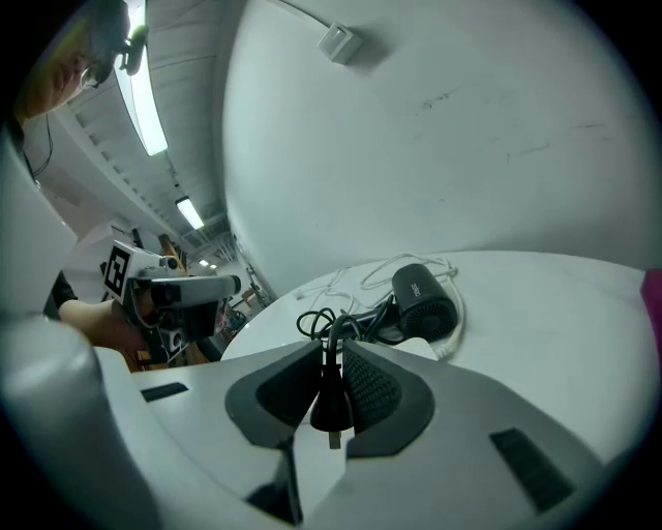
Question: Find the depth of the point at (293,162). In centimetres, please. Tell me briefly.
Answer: Around 56.0 centimetres.

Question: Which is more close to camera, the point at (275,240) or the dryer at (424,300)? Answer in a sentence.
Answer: That's the dryer at (424,300).

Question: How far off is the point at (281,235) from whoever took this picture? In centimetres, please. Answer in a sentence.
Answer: It's roughly 107.0 centimetres from the lens.

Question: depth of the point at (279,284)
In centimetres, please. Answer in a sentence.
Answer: The point at (279,284) sits about 207.6 centimetres away.

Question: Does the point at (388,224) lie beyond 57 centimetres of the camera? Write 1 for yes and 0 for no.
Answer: 0

